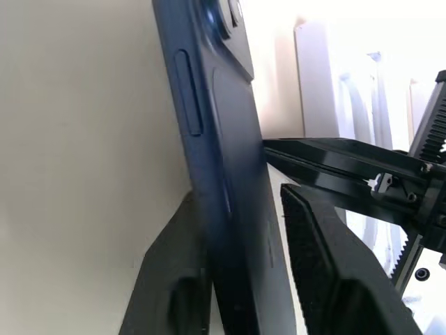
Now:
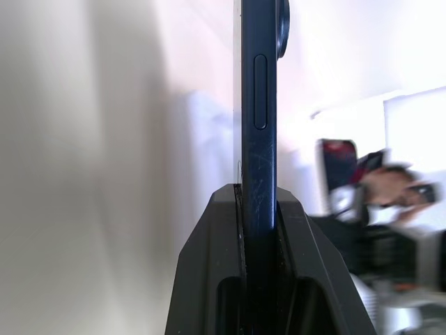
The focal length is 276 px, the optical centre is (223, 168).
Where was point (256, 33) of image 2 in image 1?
moved
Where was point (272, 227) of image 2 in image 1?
on the gripper
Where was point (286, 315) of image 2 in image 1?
on the gripper
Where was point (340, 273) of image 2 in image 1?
on the gripper
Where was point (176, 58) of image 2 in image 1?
out of view
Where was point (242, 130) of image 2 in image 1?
moved
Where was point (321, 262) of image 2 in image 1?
on the gripper
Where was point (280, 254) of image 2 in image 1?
on the gripper
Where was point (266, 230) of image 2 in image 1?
on the gripper
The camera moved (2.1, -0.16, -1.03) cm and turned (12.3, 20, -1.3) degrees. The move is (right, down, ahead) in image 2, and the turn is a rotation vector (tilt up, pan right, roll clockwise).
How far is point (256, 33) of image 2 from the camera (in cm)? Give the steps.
Match in image 1: it moved, so can't triangulate
Depth ≈ 7.2 cm
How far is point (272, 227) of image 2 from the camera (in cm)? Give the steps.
Match in image 1: it moves with the camera, so can't triangulate
Depth ≈ 6.8 cm
